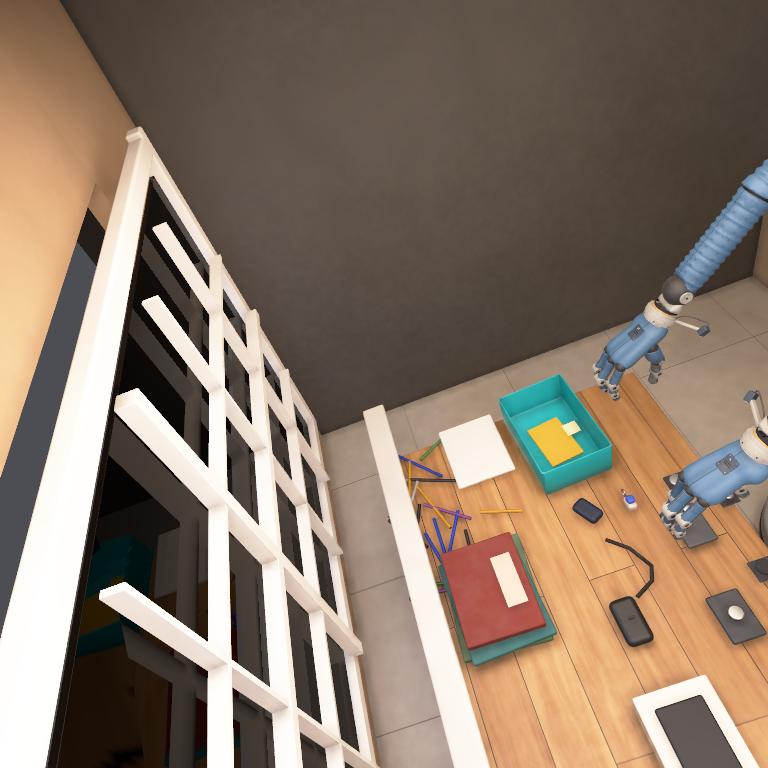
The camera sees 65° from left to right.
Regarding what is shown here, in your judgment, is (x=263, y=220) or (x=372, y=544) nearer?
(x=263, y=220)

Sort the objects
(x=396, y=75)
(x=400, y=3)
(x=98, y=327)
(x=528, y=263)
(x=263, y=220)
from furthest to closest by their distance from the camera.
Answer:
(x=528, y=263) → (x=263, y=220) → (x=396, y=75) → (x=400, y=3) → (x=98, y=327)

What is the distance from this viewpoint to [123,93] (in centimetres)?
208.9

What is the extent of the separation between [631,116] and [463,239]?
2.802ft

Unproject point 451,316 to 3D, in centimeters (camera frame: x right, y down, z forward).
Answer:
(34.5, -34.5, 306.8)

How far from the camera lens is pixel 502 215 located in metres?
2.731

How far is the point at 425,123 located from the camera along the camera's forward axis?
237.7 centimetres

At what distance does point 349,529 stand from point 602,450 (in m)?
1.479

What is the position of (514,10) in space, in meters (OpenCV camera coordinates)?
(0.471, -1.348, 2.168)

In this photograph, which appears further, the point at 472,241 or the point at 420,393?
the point at 420,393

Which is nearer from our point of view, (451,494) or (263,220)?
(451,494)

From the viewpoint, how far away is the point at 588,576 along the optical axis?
1.775 m

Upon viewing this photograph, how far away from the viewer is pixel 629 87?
8.038 feet

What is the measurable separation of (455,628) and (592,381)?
1788 mm

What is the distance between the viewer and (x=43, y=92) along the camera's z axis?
5.014ft

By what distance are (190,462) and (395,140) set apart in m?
1.779

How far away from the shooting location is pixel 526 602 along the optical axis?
1708 millimetres

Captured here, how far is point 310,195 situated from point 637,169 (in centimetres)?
148.0

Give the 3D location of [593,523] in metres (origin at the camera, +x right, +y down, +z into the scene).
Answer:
(0.651, 0.433, 1.867)

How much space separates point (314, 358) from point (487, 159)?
4.121 feet

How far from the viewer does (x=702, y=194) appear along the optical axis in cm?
288.1

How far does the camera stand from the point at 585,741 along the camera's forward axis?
1507 mm

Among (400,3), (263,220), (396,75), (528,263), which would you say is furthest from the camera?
(528,263)
